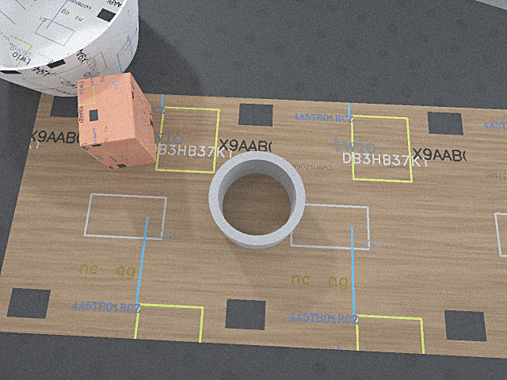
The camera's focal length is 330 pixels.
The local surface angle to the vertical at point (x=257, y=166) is 0 deg.
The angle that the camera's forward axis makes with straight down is 14 deg.
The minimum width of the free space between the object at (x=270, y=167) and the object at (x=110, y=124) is 0.078 m.
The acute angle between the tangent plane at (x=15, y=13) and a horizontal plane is 70 deg.
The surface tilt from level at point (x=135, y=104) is 89 deg.
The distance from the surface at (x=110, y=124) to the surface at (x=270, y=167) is 0.161 m.
